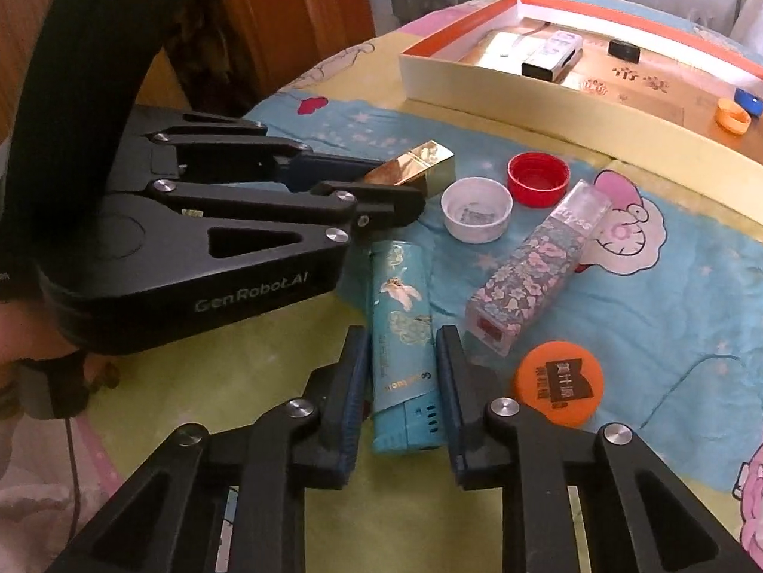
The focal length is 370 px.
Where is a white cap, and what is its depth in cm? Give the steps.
Location: (477, 206)
Opposite edges: (443, 210), (511, 210)
Apparent size = 511 - 443 = 68 px
Physical size ≈ 2.9 cm
Distance = focal length · physical size / apparent size = 370 · 2.9 / 68 = 15.8 cm
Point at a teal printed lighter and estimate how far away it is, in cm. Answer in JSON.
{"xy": [407, 418], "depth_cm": 9.5}
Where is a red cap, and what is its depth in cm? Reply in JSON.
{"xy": [539, 179], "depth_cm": 16.8}
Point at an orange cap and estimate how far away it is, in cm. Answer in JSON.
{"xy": [560, 378], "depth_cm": 9.9}
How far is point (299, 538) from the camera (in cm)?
4.7
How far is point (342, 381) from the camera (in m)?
0.088
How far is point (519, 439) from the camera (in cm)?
6.5
